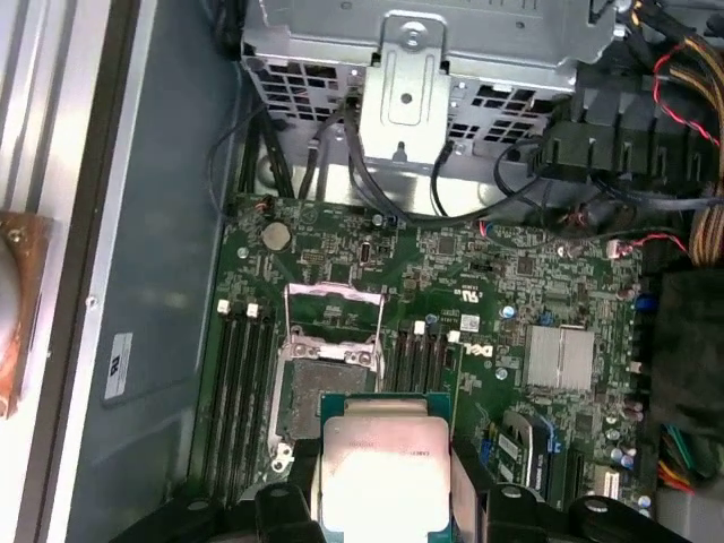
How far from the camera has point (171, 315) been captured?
0.263 metres

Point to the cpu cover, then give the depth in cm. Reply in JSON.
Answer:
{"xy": [334, 290], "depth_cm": 27.2}

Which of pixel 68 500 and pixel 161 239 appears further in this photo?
pixel 161 239

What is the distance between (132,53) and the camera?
0.595ft

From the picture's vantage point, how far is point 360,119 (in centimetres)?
25.2

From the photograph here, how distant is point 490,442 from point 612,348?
0.111m

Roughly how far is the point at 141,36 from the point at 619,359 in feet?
1.128

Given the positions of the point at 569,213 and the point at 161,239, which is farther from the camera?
the point at 569,213

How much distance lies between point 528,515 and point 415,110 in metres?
0.210

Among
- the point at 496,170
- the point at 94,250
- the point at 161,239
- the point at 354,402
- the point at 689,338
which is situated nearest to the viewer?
the point at 354,402

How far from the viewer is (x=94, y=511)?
0.207 metres

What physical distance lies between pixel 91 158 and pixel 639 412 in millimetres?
356

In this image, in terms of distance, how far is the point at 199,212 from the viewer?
0.287m

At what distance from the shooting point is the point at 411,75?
0.251 meters

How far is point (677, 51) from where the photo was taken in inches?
9.46

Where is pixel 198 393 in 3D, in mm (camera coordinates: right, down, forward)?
(-115, 84, 320)

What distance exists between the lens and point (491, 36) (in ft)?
0.831

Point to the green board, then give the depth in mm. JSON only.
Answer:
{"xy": [509, 284], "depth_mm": 323}

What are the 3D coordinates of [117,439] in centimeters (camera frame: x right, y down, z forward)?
(-11.9, 8.0, 21.7)
